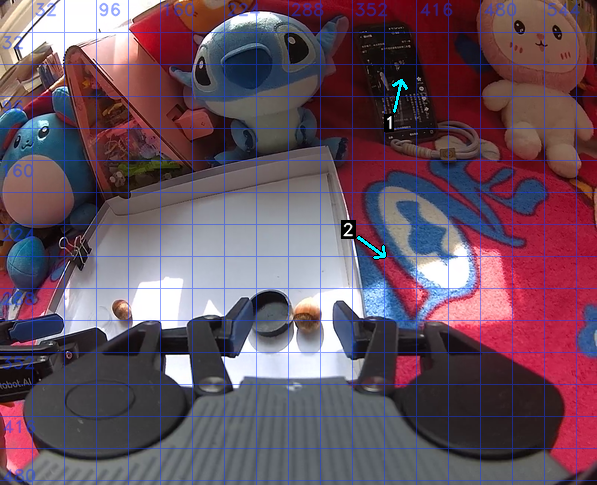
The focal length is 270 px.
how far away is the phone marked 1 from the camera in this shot 29.4 centimeters
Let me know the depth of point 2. 21.3 centimeters
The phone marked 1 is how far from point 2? 23.7 centimeters
